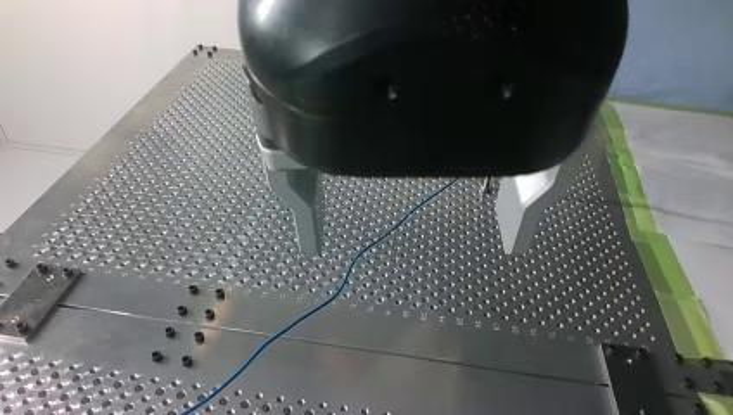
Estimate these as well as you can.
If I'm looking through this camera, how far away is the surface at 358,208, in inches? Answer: Around 28.4 inches.
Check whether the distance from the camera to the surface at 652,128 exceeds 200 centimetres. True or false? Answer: False.
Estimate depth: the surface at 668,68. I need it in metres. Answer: Around 1.161 metres.
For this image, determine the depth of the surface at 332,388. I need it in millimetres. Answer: Around 503 millimetres.
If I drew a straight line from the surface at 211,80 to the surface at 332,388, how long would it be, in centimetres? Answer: Around 70.0 centimetres.
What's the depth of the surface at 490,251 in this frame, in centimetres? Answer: Around 67.2 centimetres.
